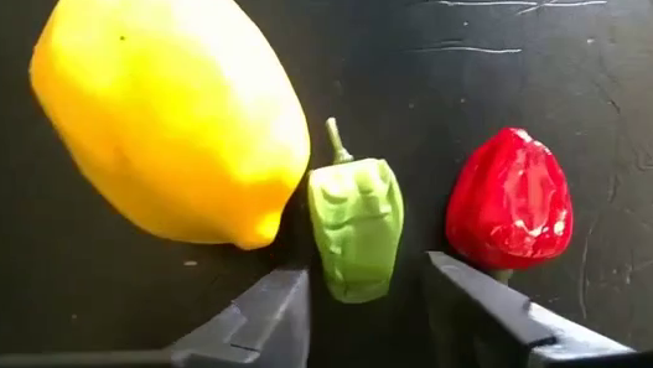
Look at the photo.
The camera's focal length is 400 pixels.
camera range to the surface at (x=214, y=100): 7.8 cm.
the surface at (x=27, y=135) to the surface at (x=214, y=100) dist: 7.9 cm.
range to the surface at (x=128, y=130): 7.6 cm.
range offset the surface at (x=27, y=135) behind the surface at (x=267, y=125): 3.4 cm.
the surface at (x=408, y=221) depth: 12.0 cm.
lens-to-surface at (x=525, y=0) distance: 13.7 cm.
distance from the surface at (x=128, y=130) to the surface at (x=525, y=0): 13.2 cm.
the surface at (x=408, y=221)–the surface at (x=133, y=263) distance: 8.0 cm.
